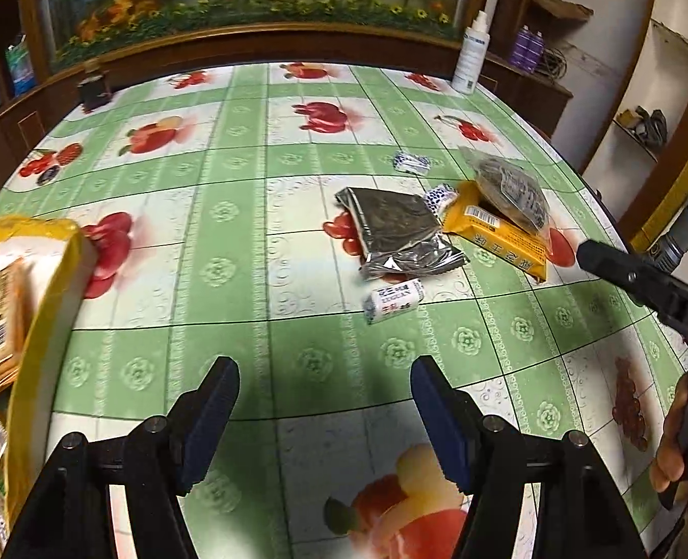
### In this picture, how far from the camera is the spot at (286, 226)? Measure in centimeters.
around 22.5 centimeters

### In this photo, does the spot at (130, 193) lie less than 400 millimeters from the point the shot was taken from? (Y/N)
Y

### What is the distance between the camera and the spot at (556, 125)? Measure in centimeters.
around 120.8 centimeters

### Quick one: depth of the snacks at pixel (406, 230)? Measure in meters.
around 0.201 meters

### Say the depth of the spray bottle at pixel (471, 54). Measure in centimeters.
around 42.2 centimeters

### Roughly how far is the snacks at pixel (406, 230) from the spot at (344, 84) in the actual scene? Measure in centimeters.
around 34.4 centimeters

